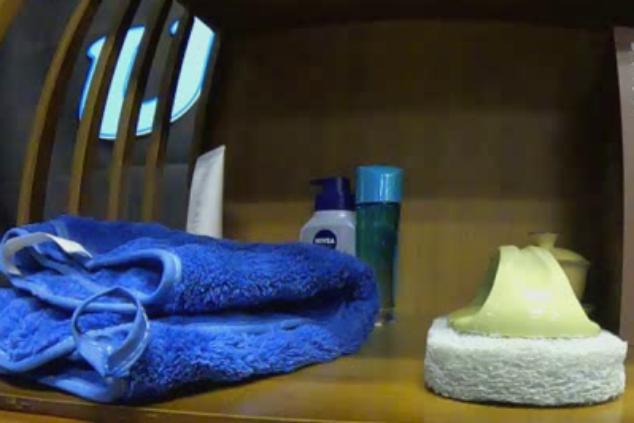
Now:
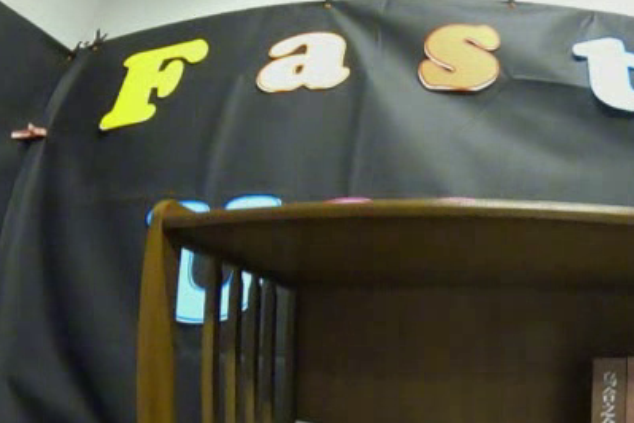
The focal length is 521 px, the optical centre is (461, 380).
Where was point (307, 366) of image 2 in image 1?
[225, 115]
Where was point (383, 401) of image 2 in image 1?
[321, 143]
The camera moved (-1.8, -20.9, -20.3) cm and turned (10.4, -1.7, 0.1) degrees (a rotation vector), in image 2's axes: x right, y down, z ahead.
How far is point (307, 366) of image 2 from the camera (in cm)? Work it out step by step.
In image 1: (225, 115)
Lens distortion: too large to triangulate
Estimated depth ≈ 68.6 cm
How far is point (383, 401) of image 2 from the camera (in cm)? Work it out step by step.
In image 1: (321, 143)
Lens distortion: too large to triangulate
Estimated depth ≈ 68.7 cm
